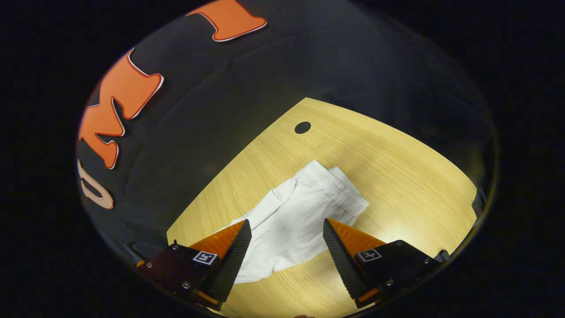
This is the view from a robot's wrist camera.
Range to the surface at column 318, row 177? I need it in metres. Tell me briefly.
Around 0.297 meters.
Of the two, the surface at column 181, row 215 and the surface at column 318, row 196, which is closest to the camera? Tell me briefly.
The surface at column 318, row 196 is nearer.
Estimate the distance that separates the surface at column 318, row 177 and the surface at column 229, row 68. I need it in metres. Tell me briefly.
~0.393 meters
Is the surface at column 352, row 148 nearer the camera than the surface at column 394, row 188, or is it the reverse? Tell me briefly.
That would be the surface at column 394, row 188.
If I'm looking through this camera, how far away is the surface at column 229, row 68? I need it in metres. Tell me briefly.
Around 0.282 meters.
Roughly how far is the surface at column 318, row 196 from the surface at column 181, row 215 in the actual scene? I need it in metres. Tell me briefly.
Best guess: 0.666 meters.
